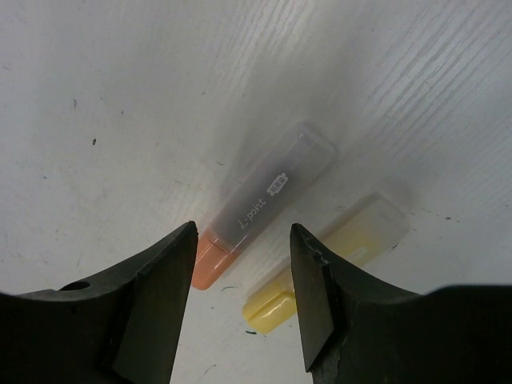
How far am I from the orange cap, measured at the fingertips?
The gap between the jaw tips and the orange cap is about 3.8 centimeters.
